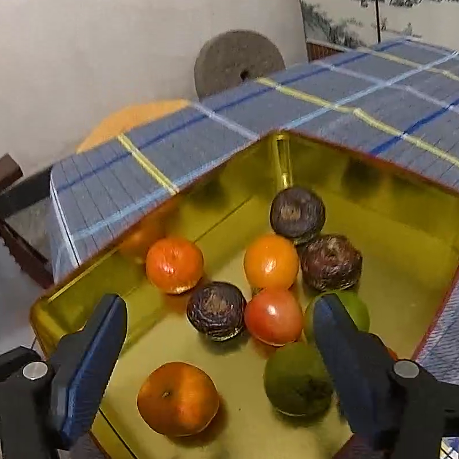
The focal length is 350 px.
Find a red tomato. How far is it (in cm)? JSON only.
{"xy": [273, 316], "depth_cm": 17.8}
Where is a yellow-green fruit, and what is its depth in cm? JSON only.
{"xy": [295, 379], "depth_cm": 14.3}
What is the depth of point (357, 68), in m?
0.478
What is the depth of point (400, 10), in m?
1.032
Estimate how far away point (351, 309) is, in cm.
16.0
